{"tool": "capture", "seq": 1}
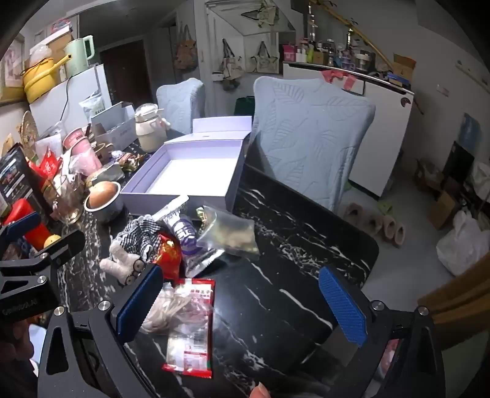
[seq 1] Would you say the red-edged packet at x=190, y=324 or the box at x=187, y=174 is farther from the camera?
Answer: the box
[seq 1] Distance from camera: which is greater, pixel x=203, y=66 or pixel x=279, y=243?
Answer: pixel x=203, y=66
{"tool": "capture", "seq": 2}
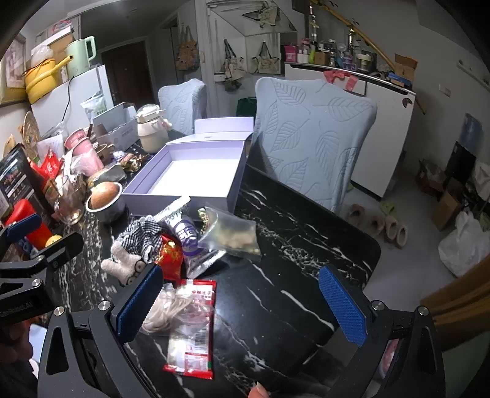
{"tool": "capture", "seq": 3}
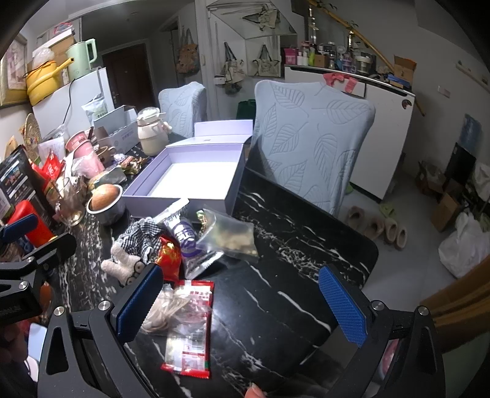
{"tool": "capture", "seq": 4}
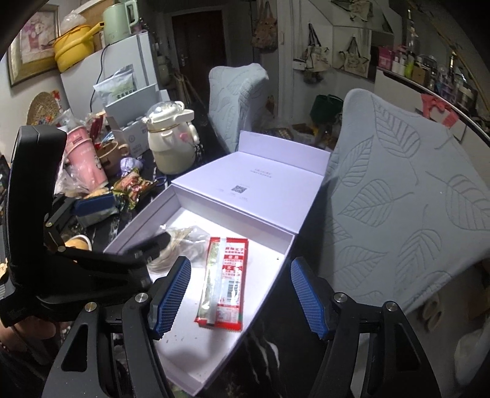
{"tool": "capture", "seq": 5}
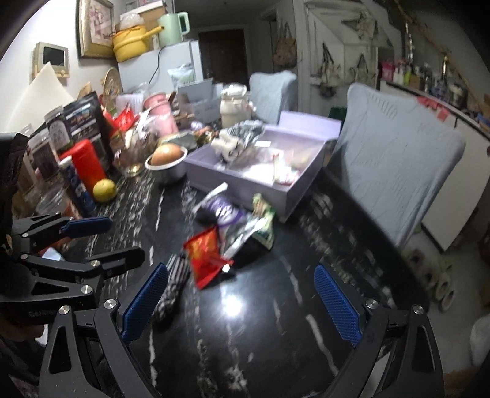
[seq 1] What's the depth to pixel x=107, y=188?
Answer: ~12.2 in
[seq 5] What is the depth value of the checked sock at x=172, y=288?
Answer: ~7.8 in
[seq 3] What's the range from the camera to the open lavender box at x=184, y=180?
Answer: ~17.1 in
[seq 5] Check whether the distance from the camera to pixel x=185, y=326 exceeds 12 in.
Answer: no
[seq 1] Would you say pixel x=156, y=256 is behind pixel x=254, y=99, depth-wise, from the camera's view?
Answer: no
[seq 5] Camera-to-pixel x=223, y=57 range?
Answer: ~111.6 in
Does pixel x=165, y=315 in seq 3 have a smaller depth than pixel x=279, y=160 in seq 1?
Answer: yes
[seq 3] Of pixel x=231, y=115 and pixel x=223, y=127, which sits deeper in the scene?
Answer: pixel x=231, y=115
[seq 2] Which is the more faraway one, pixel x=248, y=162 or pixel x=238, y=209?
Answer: pixel x=248, y=162
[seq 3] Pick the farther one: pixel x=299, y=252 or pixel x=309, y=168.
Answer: pixel x=309, y=168
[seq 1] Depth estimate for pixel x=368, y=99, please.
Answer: ~14.5 in
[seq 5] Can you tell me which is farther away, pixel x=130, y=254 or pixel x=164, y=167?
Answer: pixel x=164, y=167
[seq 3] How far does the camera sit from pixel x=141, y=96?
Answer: ~112.9 in
